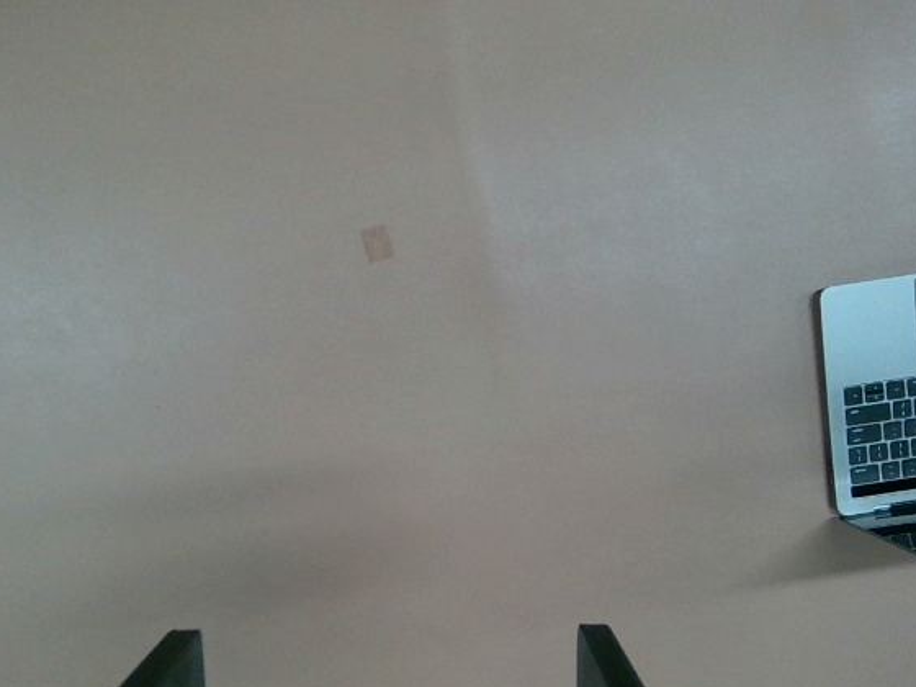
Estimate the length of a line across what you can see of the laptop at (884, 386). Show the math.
Real size ~ 22.6 cm
Edges: (884, 278), (884, 537)
Size in the image = 537 - 278 = 259 px
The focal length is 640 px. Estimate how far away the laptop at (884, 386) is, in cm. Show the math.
Distance = focal length * real size / size in the image = 640 * 22.6 / 259 = 55.8 cm
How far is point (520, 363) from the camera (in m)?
0.573
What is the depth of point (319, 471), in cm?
58.7
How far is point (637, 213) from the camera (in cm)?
55.6
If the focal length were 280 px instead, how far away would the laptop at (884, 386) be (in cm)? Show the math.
Distance = focal length * real size / size in the image = 280 * 22.6 / 259 = 24.4 cm
